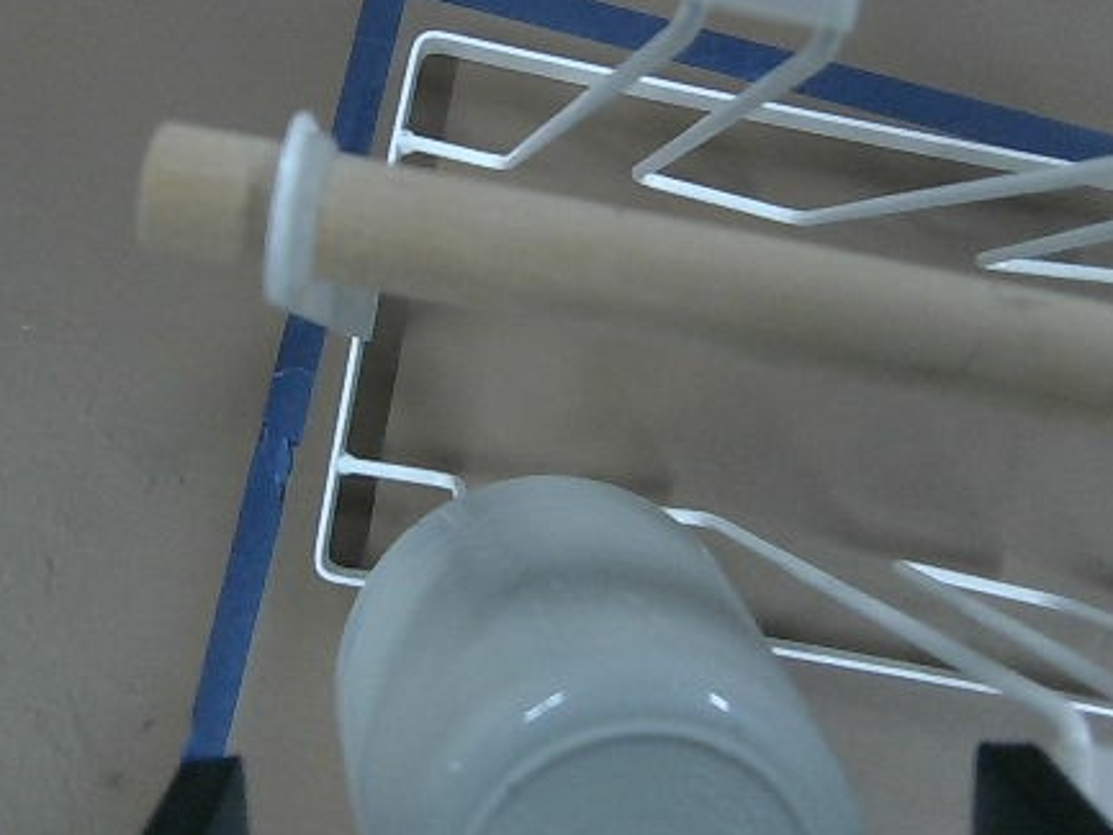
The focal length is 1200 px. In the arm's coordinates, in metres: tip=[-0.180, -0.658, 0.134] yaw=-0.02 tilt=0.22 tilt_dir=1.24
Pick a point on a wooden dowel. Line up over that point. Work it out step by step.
Wooden dowel: pixel (409, 232)
Spot straight below the gripper: (602, 777)
Offset right in the picture ≈ -0.023 m
Offset up in the picture ≈ 0.065 m
Picture right, in the arm's axes = (cos(yaw), sin(yaw)) = (cos(-0.02), sin(-0.02)) = (1.000, -0.020)
Picture up, in the arm's axes = (-sin(yaw), cos(yaw)) = (0.020, 1.000)
Move = offset right * picture right + offset up * picture up = -0.023 * (1.000, -0.020) + 0.065 * (0.020, 1.000) = (-0.022, 0.065) m
Goal = tip + move = (-0.180, -0.658) + (-0.022, 0.065) = (-0.202, -0.593) m
Length of the move = sqrt((-0.022)^2 + 0.065^2) = 0.069 m
Lined up to begin with (within 0.02 m)? 0.069 >= 0.02, so no
